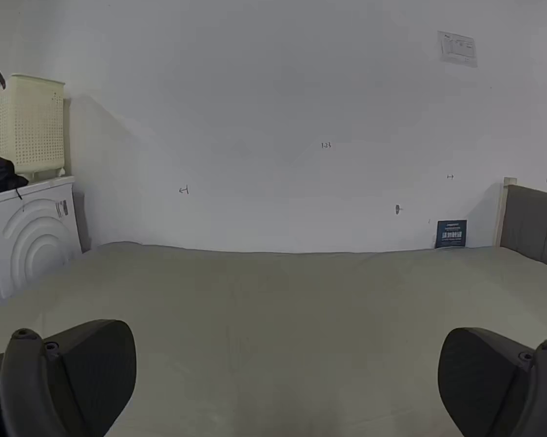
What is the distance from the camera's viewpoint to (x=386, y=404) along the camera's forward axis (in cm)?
40.0

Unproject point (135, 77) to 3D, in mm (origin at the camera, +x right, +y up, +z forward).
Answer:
(-679, 668, 1115)

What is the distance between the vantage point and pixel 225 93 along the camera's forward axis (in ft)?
3.634

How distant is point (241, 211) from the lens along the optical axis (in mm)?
1222

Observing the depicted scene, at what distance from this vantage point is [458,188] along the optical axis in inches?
43.90

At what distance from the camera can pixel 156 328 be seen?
2.104ft

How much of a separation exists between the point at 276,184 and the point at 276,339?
715 millimetres

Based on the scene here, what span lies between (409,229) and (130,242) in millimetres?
1361

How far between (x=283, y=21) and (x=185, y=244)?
3.685 feet

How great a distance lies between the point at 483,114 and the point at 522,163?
377mm

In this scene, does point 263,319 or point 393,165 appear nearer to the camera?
point 263,319

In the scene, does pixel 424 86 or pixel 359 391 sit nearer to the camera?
pixel 359 391

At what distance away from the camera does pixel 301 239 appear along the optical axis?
48.35 inches

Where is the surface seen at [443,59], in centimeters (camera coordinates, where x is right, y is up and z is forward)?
(78.5, 73.4, 97.6)

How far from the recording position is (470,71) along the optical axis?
972 mm

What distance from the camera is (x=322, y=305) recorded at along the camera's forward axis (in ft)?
2.495

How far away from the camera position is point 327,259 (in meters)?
1.105

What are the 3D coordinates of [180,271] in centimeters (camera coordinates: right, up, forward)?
(-34.6, -19.9, 98.9)

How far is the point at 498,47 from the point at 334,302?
1488mm

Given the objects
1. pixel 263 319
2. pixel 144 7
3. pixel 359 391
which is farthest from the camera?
pixel 144 7

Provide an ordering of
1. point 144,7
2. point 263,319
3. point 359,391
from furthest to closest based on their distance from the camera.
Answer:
point 144,7 → point 263,319 → point 359,391

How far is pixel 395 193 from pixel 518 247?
653 millimetres

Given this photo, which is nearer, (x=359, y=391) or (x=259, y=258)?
(x=359, y=391)
